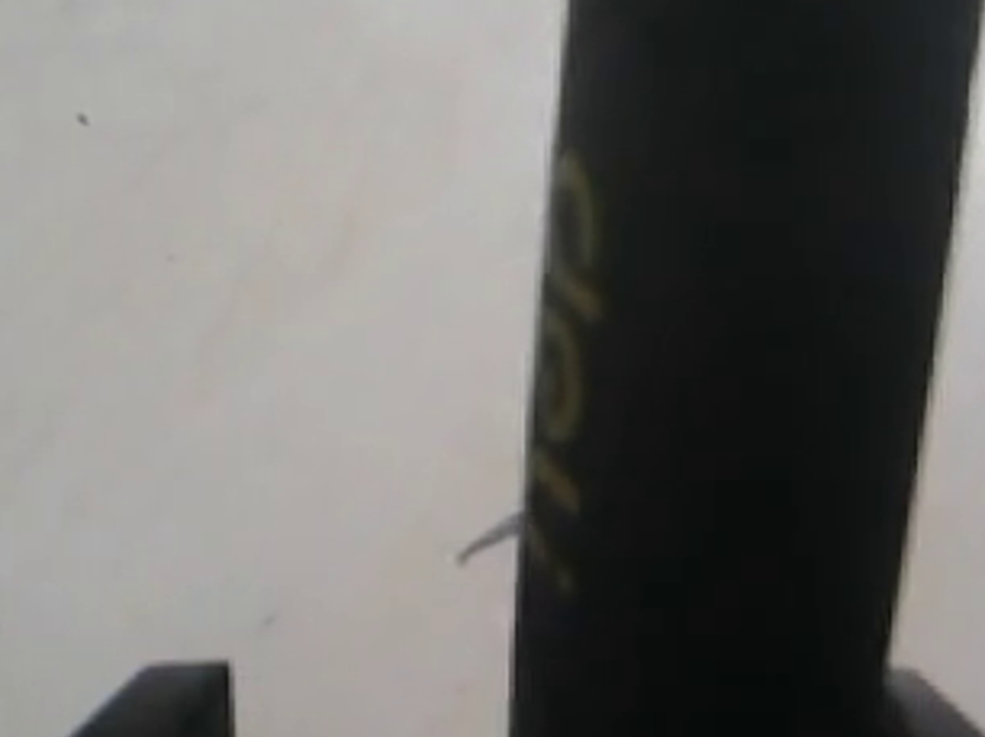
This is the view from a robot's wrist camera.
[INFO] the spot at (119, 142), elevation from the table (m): 0.000
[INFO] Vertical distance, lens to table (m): 0.198
